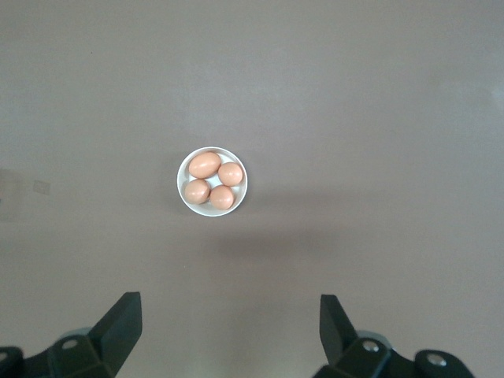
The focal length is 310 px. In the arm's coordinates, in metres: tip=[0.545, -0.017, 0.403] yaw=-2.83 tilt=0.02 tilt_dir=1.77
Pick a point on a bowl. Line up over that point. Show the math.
Bowl: pixel (205, 209)
Spot straight below the gripper: (246, 192)
Error right in the picture ~ -0.070 m
Error up in the picture ~ -0.023 m
Picture right, in the arm's axes = (cos(yaw), sin(yaw)) = (cos(-2.83), sin(-2.83)) = (-0.952, -0.307)
Picture up, in the arm's axes = (-sin(yaw), cos(yaw)) = (0.307, -0.952)
Move = error right * picture right + error up * picture up = -0.070 * (-0.952, -0.307) + (-0.023) * (0.307, -0.952) = (0.060, 0.043) m
Target = tip + move = (0.545, -0.017) + (0.060, 0.043) = (0.605, 0.026) m
Length of the move = sqrt(0.060**2 + 0.043**2) = 0.074 m
Lined up before the move (within 0.02 m)? 0.074 >= 0.02, so no
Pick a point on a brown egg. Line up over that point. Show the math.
Brown egg: pixel (221, 196)
Spot straight below the gripper: (246, 192)
Error right in the picture ~ -0.042 m
Error up in the picture ~ 0.001 m
Picture right, in the arm's axes = (cos(yaw), sin(yaw)) = (cos(-2.83), sin(-2.83)) = (-0.952, -0.307)
Picture up, in the arm's axes = (-sin(yaw), cos(yaw)) = (0.307, -0.952)
Move = error right * picture right + error up * picture up = -0.042 * (-0.952, -0.307) + 0.001 * (0.307, -0.952) = (0.040, 0.012) m
Target = tip + move = (0.545, -0.017) + (0.040, 0.012) = (0.585, -0.005) m
Length of the move = sqrt(0.040**2 + 0.012**2) = 0.042 m
Lined up before the move (within 0.02 m)? 0.042 >= 0.02, so no
